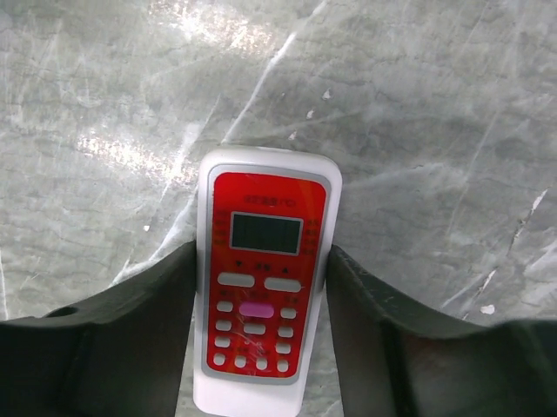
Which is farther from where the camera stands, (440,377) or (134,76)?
(134,76)

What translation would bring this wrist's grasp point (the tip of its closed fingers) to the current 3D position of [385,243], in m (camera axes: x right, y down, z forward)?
(0.054, -0.003, 0.002)

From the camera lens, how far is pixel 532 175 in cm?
14.0

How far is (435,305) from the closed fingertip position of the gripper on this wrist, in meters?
0.087

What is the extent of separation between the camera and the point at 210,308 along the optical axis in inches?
5.64

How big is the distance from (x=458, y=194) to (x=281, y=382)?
4.55 inches

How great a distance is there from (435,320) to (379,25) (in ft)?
0.338

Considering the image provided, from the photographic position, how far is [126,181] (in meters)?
0.142

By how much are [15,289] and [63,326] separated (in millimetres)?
138

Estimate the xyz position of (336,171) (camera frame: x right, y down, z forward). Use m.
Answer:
(0.022, -0.015, 0.127)

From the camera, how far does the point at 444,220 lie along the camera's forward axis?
0.147 metres

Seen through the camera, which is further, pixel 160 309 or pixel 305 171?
pixel 305 171

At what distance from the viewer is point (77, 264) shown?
15.6cm

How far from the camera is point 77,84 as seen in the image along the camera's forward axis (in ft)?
0.424

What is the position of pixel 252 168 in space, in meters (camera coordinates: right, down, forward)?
(-0.009, -0.015, 0.124)

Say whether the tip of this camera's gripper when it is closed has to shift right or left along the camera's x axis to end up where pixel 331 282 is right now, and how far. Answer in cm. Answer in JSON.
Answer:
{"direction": "right", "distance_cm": 2.4}

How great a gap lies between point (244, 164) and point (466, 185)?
0.093 metres

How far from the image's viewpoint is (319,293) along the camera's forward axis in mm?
142

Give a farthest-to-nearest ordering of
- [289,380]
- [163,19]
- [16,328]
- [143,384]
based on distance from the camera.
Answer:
[289,380]
[163,19]
[143,384]
[16,328]

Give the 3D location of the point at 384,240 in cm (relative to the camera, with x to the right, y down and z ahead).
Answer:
(4.7, 1.3, 15.1)

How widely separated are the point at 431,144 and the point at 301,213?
0.196ft

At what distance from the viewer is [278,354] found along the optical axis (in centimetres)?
15.1

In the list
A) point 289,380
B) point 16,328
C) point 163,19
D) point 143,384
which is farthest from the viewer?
point 289,380

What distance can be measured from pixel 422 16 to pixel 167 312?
0.131 m

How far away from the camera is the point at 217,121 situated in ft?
0.438

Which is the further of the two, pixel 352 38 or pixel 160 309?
pixel 352 38

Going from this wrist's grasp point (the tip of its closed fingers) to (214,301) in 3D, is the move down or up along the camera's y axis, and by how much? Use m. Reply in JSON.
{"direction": "down", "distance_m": 0.020}
